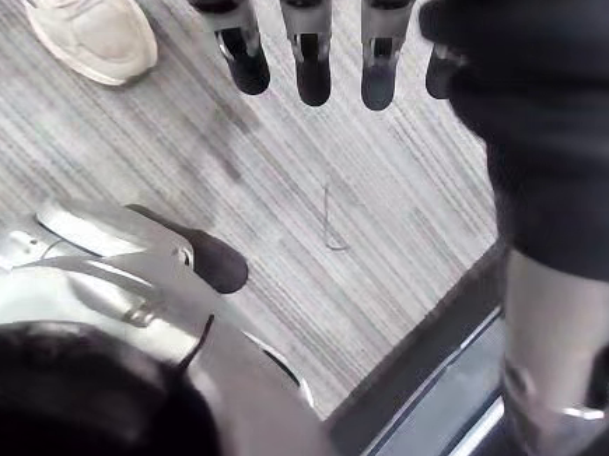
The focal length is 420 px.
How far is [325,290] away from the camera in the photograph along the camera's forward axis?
60.9 centimetres

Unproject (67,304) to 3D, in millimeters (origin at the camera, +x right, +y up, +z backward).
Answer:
(-87, -28, -176)

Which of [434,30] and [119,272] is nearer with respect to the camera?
[434,30]

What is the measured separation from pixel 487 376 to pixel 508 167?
55.2 centimetres

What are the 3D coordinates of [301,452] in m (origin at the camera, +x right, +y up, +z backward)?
(0.000, -0.073, -0.146)

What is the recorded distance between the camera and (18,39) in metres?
0.52

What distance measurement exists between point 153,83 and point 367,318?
42.6 cm

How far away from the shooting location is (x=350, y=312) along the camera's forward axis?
0.62m

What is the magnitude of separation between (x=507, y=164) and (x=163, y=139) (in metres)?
0.54

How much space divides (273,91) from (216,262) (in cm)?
24.0

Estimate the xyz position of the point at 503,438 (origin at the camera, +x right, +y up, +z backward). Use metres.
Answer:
(0.259, -0.273, -0.541)

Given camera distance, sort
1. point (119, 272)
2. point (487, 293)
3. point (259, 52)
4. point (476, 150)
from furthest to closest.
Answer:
point (476, 150) → point (487, 293) → point (119, 272) → point (259, 52)

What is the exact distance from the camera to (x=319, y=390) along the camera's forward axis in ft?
2.03

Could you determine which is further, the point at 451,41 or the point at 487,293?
the point at 487,293

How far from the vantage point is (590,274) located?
0.07 m

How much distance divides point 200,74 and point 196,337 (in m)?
0.47

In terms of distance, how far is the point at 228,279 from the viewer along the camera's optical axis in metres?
0.58

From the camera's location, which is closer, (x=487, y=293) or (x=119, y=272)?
(x=119, y=272)

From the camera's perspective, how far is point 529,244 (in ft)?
0.23

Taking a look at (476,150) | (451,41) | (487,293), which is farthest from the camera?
(476,150)

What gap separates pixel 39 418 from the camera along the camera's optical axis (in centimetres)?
13.7

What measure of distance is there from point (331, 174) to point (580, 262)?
0.54 meters

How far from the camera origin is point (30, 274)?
19.4cm
